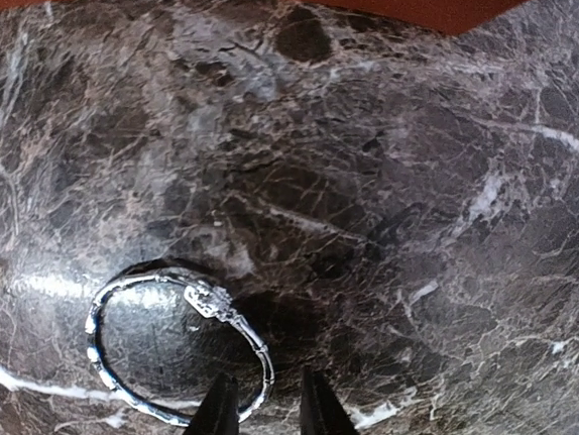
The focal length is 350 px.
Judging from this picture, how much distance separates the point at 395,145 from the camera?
98 mm

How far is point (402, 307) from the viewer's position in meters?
0.109

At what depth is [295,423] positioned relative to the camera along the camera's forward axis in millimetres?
116

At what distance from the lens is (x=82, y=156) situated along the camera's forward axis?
90 mm

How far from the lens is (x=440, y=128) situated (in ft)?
0.322

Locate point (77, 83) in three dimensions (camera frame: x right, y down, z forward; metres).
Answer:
(-0.064, -0.041, 0.085)

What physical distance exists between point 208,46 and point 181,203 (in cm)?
4.6

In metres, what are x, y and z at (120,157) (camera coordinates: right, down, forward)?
(-0.049, -0.017, 0.091)

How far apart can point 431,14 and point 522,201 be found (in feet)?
0.236

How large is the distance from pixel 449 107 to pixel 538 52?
5.0 centimetres

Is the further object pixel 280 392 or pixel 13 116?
pixel 280 392

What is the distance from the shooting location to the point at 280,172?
3.80 inches

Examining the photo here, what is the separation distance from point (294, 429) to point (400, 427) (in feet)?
0.150

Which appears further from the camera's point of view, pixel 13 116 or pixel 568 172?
pixel 568 172

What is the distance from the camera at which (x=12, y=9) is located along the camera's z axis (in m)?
0.076

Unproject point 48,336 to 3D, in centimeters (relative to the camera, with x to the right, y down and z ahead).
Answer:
(-8.8, 4.5, 10.1)

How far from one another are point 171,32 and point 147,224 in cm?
5.7

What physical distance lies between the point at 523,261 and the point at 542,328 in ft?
0.131

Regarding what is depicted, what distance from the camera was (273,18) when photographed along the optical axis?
8.7 centimetres

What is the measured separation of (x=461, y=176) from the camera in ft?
0.334
